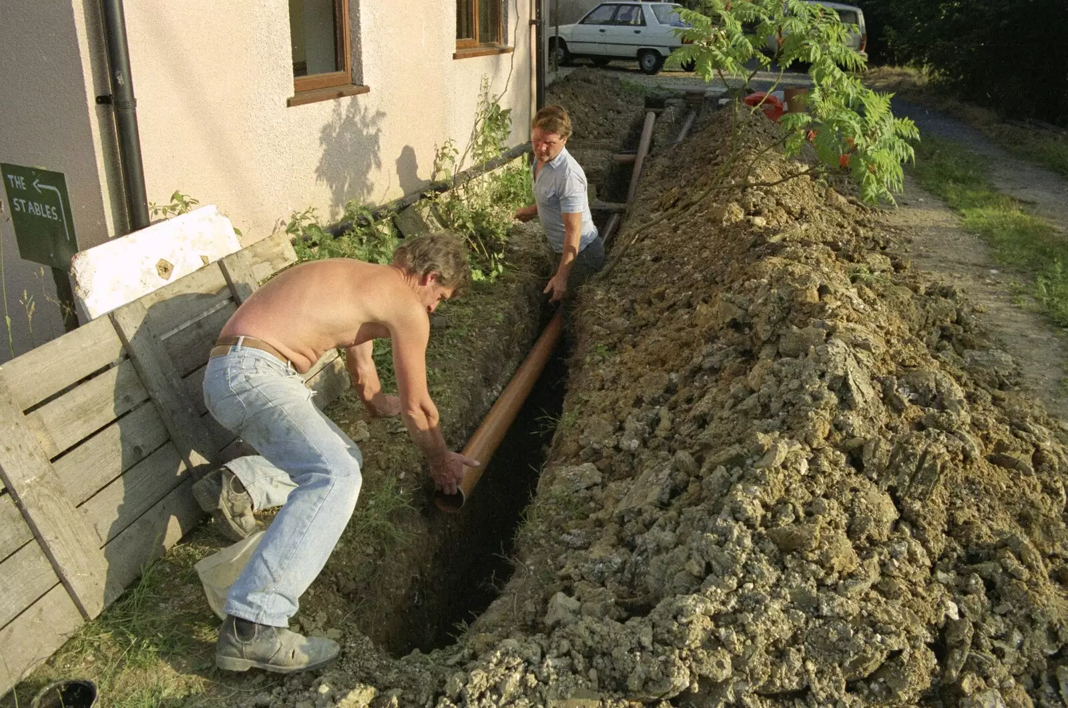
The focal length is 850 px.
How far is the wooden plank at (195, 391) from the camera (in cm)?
378.5
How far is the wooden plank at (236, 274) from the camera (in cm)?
419.1
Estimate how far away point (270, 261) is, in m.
4.465
